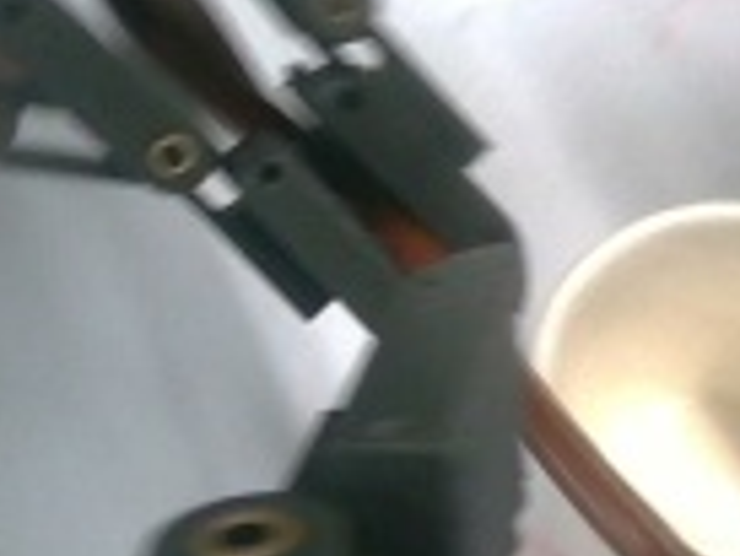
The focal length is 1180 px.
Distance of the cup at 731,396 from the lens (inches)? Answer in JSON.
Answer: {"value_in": 9.1}
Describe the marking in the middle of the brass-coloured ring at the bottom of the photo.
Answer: A dark centre.
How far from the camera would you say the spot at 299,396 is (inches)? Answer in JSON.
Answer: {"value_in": 10.4}
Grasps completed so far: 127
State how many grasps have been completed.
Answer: 127 grasps
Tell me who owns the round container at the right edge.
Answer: Can't tell from the photo.
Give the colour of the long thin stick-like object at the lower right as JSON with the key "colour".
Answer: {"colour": "brown"}
